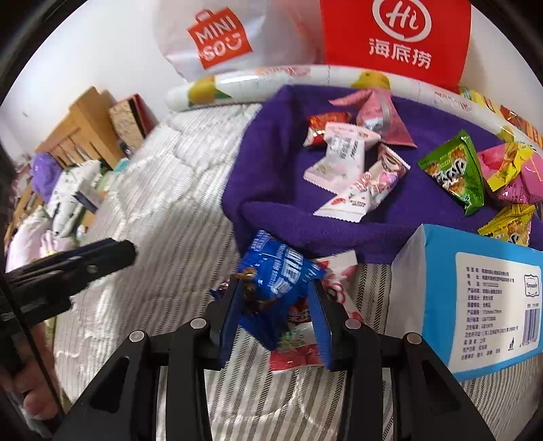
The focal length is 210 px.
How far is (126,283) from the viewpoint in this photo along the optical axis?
165 mm

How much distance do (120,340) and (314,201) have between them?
0.734 feet

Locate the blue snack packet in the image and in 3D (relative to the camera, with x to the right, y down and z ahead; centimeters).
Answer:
(278,271), at (0.2, 2.4, 12.2)

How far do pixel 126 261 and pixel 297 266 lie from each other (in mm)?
115

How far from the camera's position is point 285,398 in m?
0.107

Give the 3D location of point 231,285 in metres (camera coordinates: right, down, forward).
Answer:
(-0.024, 0.029, 0.106)

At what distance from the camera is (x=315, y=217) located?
0.419 feet

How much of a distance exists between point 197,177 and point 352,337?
0.214 metres

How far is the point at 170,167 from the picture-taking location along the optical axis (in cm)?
23.6

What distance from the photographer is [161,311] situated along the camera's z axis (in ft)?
0.487

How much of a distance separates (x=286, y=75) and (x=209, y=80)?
4.77 inches

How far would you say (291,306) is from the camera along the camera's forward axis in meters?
0.119

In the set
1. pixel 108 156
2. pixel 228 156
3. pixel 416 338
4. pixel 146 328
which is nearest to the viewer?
pixel 416 338

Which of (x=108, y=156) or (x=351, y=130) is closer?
(x=351, y=130)

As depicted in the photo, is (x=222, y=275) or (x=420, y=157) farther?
(x=420, y=157)

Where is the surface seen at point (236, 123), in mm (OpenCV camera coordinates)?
(-55, -150, 260)

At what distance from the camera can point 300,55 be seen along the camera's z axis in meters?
0.235

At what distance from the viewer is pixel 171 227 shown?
18.9cm
